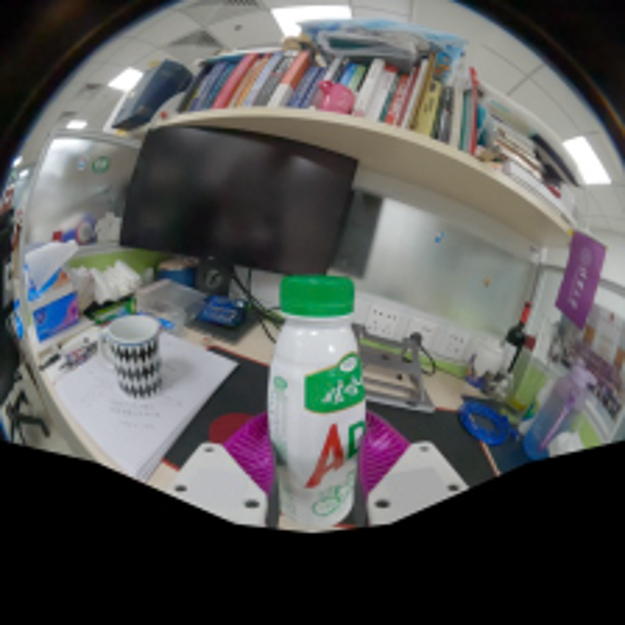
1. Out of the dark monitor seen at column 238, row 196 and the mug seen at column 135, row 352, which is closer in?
The mug
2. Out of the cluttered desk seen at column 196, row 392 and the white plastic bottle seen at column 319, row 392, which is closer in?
The white plastic bottle
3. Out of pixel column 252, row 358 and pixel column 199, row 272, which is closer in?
Pixel column 252, row 358
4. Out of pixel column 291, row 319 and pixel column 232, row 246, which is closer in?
Pixel column 291, row 319
